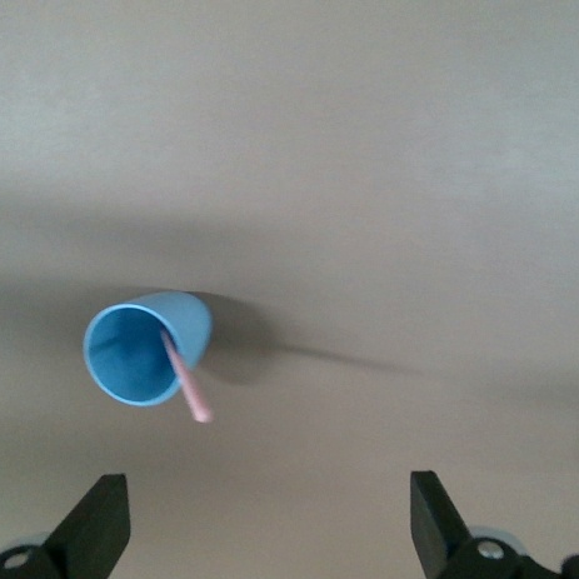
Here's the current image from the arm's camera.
<question>I need the width of the blue cup. No need to be exact.</question>
<answer>11 centimeters</answer>
<question>Could you estimate how far the chopstick is from the camera? No need to be exact.</question>
<answer>34 centimeters</answer>
